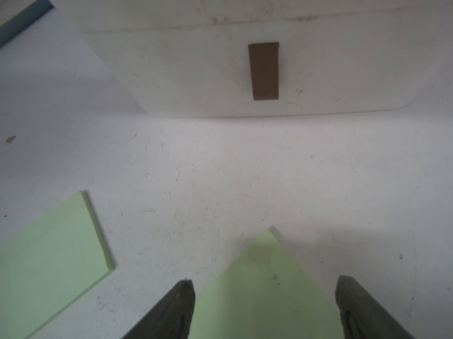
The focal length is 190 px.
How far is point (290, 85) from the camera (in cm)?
14.3
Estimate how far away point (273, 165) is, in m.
0.159
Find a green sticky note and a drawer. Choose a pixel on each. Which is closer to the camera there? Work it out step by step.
Green sticky note: pixel (52, 262), depth ≈ 14.5 cm
Drawer: pixel (358, 61), depth ≈ 12.3 cm
Depths: 12.3 < 14.5
Closer: drawer
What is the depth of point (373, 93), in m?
0.148
